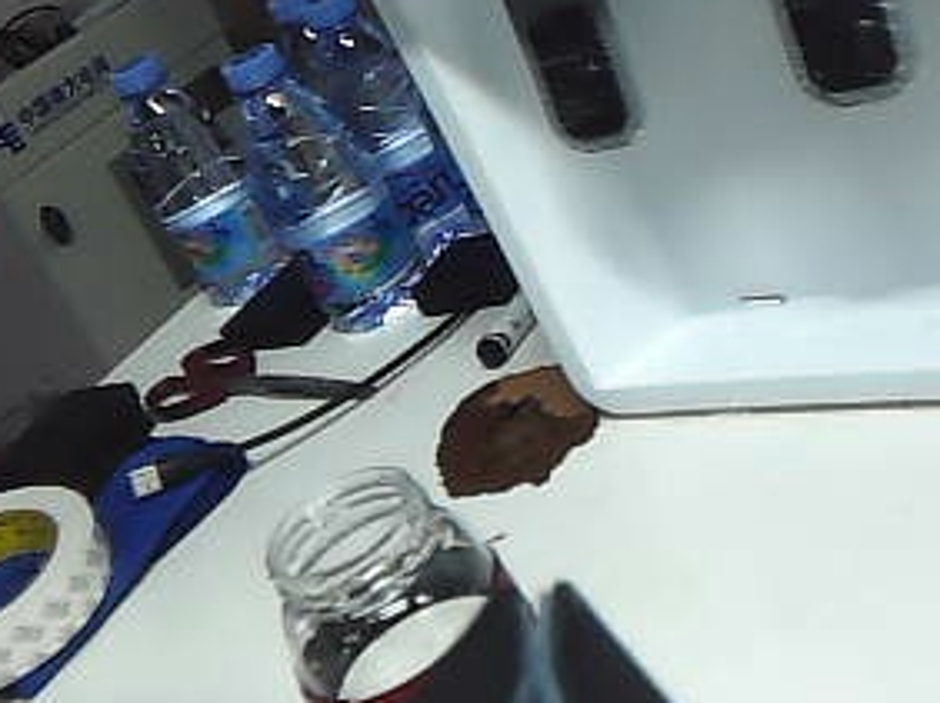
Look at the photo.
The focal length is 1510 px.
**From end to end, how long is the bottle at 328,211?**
Looks like 157 millimetres.

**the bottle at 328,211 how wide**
58 millimetres wide.

